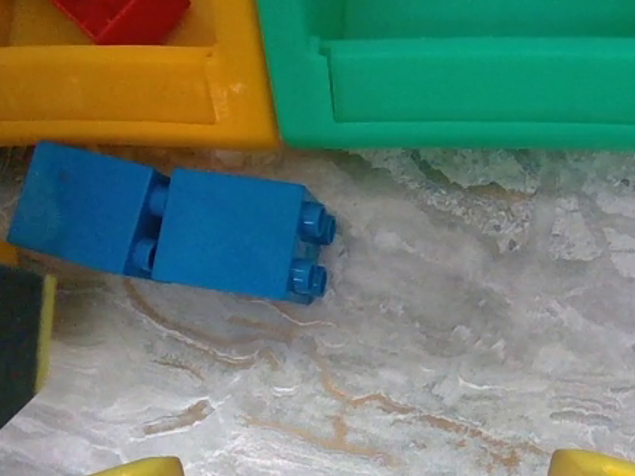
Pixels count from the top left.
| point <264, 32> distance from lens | 138 millimetres |
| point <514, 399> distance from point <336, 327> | 58 millimetres |
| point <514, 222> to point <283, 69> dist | 82 millimetres |
